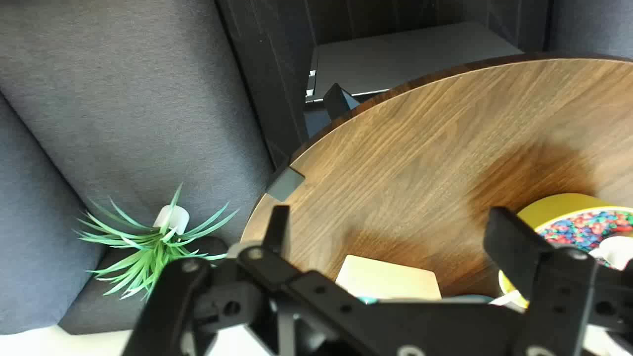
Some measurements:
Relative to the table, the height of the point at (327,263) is 0.00m.
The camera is 0.36m above the table.
